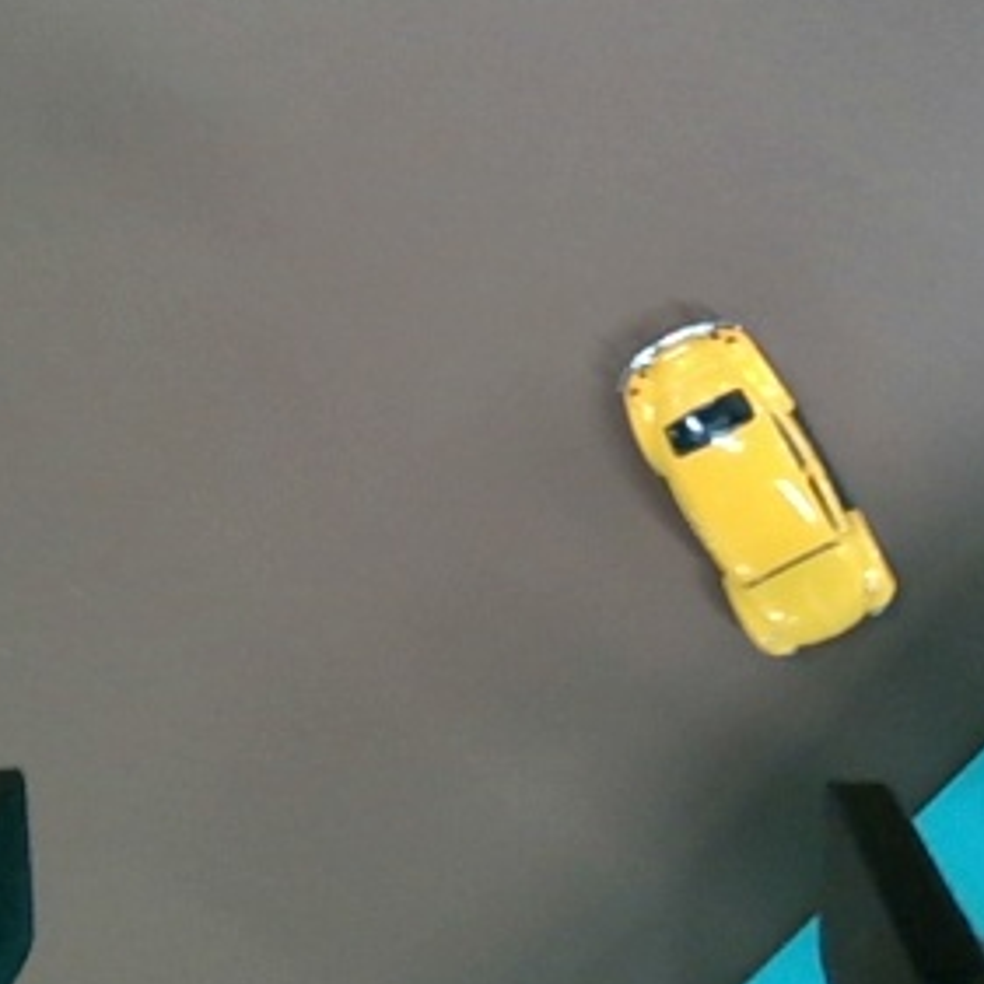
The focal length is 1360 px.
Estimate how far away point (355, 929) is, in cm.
47.0
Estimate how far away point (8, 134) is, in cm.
41.2
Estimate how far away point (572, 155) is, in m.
0.41
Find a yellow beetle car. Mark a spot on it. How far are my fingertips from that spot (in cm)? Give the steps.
Where the fingertips would meet: pixel (437, 810), depth ≈ 16.4 cm
Yellow beetle car: pixel (716, 418), depth ≈ 39.1 cm
Forward = object depth − fingertip depth = 39.1 − 16.4 = 22.7 cm
Right of the fingertips ≈ 6.5 cm
Down from the fingertips ≈ -3.1 cm
Total distance = √(forward² + right² + down²) = √(22.7² + 6.5² + (-3.1)²) = 23.8 cm
